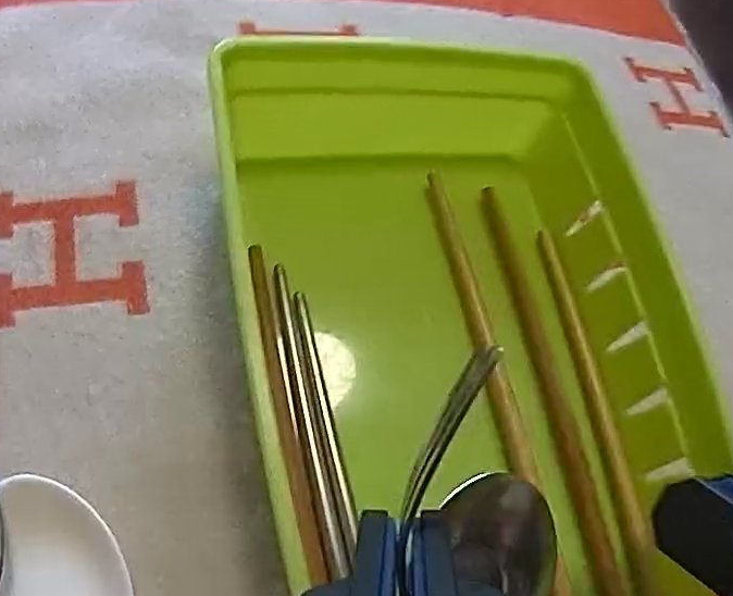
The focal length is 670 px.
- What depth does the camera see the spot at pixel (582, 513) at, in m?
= 0.180
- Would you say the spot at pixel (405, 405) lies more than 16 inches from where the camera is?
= no
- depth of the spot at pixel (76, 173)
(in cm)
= 19.1
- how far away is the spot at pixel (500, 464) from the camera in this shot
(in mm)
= 183
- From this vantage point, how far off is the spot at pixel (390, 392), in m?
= 0.184
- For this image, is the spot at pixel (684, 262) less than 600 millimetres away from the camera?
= yes
